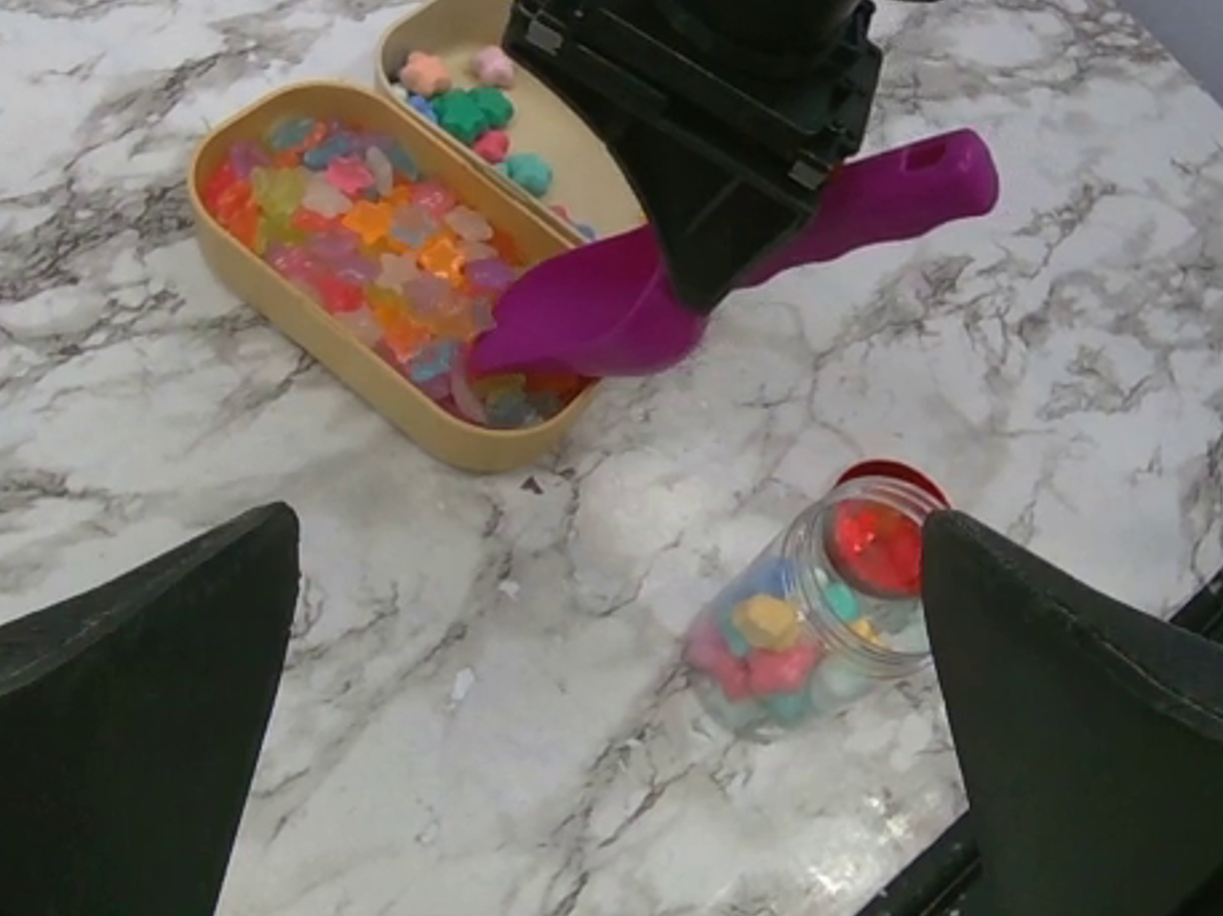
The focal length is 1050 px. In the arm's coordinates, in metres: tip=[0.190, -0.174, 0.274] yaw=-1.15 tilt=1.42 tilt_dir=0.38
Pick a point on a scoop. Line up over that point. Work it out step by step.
Scoop: at (596, 313)
Spot straight below the gripper: (425, 826)
Error right in the picture ≈ 0.035 m
Error up in the picture ≈ 0.166 m
Picture right, in the arm's axes = (cos(yaw), sin(yaw)) = (cos(-1.15), sin(-1.15)) = (0.408, -0.913)
Picture up, in the arm's axes = (-sin(yaw), cos(yaw)) = (0.913, 0.408)
Move = error right * picture right + error up * picture up = 0.035 * (0.408, -0.913) + 0.166 * (0.913, 0.408) = (0.166, 0.036) m
Target = tip + move = (0.190, -0.174) + (0.166, 0.036) = (0.356, -0.138) m
Length of the move = sqrt(0.166^2 + 0.036^2) = 0.170 m
Already lined up (within 0.02 m)? 0.170 >= 0.02, so no
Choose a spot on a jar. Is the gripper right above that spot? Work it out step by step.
Jar: at (821, 620)
Spot straight below the gripper: (425, 826)
Error right in the picture ≈ 0.117 m
Error up in the picture ≈ 0.057 m
Picture right, in the arm's axes = (cos(yaw), sin(yaw)) = (cos(-1.15), sin(-1.15)) = (0.408, -0.913)
Picture up, in the arm's axes = (-sin(yaw), cos(yaw)) = (0.913, 0.408)
Move = error right * picture right + error up * picture up = 0.117 * (0.408, -0.913) + 0.057 * (0.913, 0.408) = (0.100, -0.084) m
Target = tip + move = (0.190, -0.174) + (0.100, -0.084) = (0.290, -0.258) m
Length of the move = sqrt(0.100^2 + (-0.084)^2) = 0.131 m
Lined up (within 0.02 m)? 0.131 >= 0.02, so no
